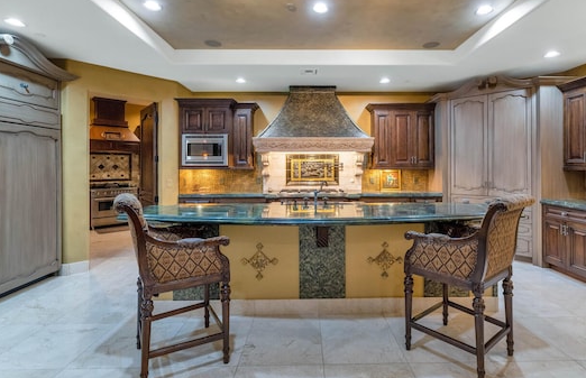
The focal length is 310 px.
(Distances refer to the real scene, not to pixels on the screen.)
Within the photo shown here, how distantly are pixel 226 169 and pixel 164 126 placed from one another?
129 cm

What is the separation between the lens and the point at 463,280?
1936mm

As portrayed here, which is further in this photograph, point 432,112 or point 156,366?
point 432,112

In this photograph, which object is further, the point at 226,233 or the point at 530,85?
the point at 530,85

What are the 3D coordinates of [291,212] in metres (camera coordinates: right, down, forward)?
(-0.01, 0.19, 2.53)

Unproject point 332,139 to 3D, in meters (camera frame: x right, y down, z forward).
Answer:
(0.67, -0.83, 5.13)

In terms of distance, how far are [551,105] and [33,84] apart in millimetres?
6449

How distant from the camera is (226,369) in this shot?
2.04 metres

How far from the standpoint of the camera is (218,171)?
19.3 feet

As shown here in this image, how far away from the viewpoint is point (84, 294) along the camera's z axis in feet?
11.1

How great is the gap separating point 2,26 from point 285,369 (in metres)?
4.09

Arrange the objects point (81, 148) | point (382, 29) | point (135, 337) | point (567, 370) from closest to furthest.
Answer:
point (567, 370) → point (135, 337) → point (382, 29) → point (81, 148)

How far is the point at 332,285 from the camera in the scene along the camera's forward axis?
276cm

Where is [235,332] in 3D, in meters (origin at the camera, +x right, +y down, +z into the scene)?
(-0.45, 1.13, 2.48)

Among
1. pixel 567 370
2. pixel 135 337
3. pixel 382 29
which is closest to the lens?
pixel 567 370

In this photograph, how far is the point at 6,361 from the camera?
2174 mm

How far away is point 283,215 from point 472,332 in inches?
68.9

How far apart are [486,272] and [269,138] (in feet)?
12.6

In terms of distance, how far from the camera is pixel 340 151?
5402 millimetres

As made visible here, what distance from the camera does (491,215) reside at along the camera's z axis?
180 centimetres

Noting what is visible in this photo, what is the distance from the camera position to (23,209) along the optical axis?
3436 mm

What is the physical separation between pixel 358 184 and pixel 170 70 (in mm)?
3657

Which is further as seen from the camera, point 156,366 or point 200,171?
point 200,171
